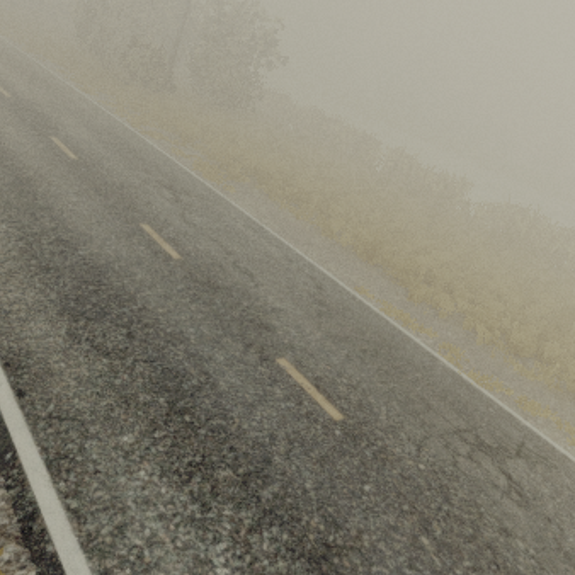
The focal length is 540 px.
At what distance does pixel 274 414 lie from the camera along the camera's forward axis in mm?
7342

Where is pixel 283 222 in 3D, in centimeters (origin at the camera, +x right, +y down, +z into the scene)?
(-5, -195, 1611)

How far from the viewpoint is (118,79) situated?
2845 centimetres

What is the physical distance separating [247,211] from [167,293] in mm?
6743

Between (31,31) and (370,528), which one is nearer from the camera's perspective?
(370,528)

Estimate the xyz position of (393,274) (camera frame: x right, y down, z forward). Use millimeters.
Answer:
(2979, -369, 14715)

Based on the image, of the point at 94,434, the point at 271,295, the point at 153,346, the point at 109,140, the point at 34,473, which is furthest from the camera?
the point at 109,140

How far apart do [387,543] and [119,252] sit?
705 cm

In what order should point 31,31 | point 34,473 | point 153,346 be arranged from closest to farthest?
point 34,473 → point 153,346 → point 31,31

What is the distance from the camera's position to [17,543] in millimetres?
5177

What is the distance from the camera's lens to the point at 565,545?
21.3ft

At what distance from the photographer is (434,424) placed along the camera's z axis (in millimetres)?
8147

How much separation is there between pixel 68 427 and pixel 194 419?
137 cm

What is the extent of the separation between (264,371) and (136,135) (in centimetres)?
1403

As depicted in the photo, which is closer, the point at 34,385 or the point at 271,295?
the point at 34,385

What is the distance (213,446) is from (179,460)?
0.44 meters

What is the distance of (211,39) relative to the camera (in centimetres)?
2846

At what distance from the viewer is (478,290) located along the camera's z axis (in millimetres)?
15263

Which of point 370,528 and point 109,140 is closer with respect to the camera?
point 370,528

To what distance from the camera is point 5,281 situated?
8.67 metres

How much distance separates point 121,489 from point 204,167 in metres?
14.0
